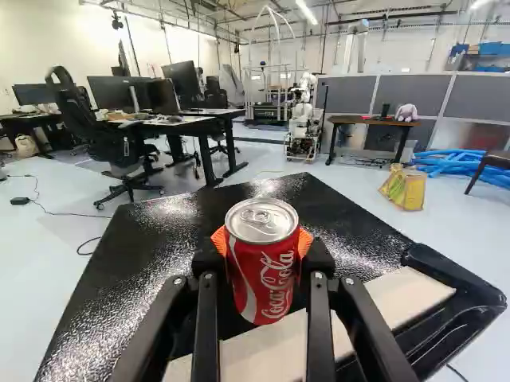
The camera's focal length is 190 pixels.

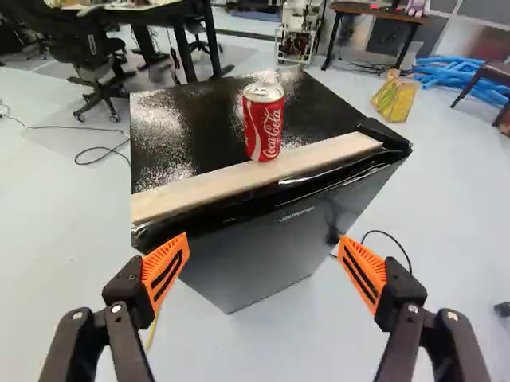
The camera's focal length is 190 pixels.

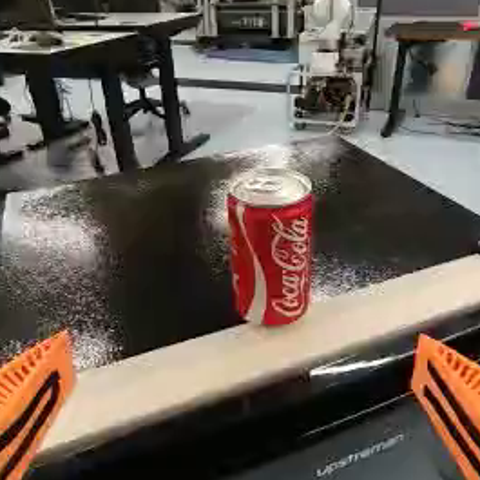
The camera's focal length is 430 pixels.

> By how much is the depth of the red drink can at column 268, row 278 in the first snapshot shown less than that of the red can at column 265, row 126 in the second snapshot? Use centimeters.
12.7
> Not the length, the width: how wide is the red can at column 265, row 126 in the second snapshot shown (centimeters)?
5.6
